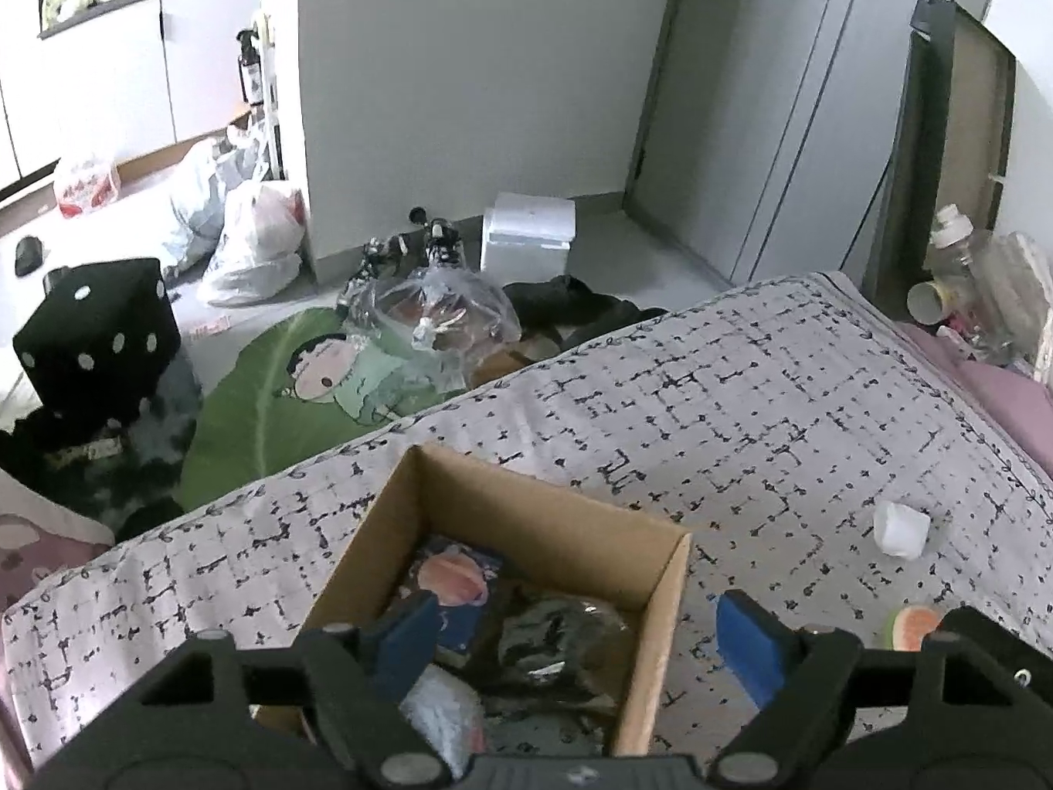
The span of the white box at pixel (528, 234) from edge to edge is 19 cm.
The camera is separated from the black dice cushion by 72 cm.
